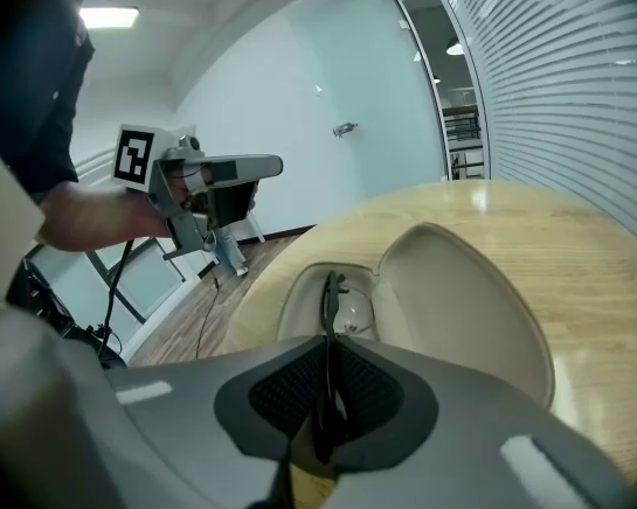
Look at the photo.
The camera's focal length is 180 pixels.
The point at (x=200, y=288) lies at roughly 7.2 ft from the camera.
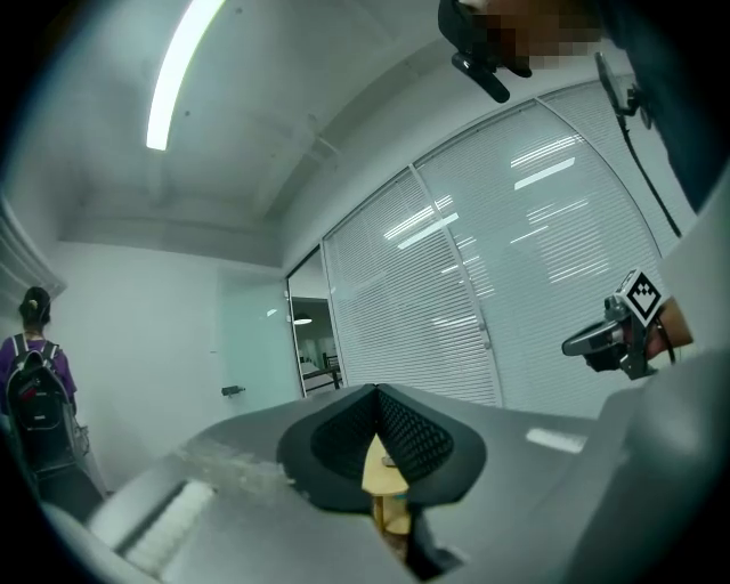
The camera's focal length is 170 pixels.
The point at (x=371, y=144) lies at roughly 4.2 ft from the camera.
